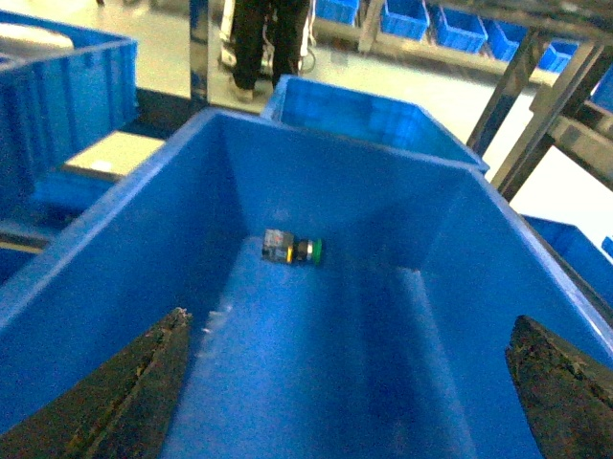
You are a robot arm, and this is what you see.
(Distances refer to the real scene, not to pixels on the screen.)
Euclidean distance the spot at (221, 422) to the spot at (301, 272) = 22.1 centimeters
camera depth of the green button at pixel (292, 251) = 51.6 centimeters
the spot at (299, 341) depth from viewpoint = 42.1 centimeters
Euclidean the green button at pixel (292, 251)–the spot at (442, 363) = 23.0 centimeters
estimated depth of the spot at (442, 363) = 43.3 centimeters
